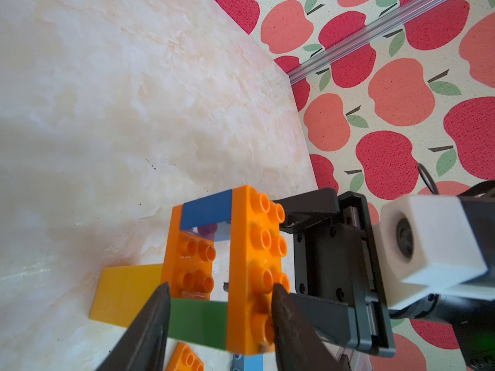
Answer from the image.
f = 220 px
Comparing the yellow brick at (127, 285) with the orange brick at (258, 244), the object closer to the gripper's fingertips is the orange brick.
the depth move for the yellow brick at (127, 285) to reach the green brick at (198, 317), relative to the camera, is closer
the on-screen vertical direction for getting the orange brick at (258, 244) to the green brick at (198, 317) is down
